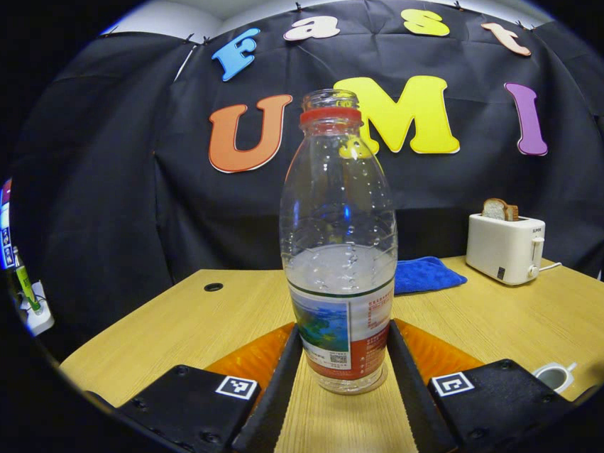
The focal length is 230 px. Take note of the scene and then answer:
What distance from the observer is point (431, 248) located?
525 millimetres

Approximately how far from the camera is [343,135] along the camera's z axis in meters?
0.096

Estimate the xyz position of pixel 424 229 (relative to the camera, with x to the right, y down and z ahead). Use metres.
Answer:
(0.308, 0.008, 0.512)

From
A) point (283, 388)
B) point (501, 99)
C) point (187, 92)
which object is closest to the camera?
point (283, 388)

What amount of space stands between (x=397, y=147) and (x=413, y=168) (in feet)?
0.243

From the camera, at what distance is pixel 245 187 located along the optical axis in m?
0.634

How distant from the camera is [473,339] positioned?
202mm

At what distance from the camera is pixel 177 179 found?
2.257 ft

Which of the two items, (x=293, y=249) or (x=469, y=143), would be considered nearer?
(x=293, y=249)

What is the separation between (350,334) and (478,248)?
48.8cm

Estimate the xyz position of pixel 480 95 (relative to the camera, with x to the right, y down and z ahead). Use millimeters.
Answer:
(507, -471, 413)

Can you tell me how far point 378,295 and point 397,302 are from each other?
0.321 metres

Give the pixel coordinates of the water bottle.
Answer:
[339, 255]

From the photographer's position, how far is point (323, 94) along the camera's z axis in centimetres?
9.2

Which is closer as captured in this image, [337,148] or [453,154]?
[337,148]

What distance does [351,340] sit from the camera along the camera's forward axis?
0.100 metres

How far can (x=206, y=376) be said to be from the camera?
69mm

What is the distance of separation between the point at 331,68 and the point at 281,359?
0.767 m
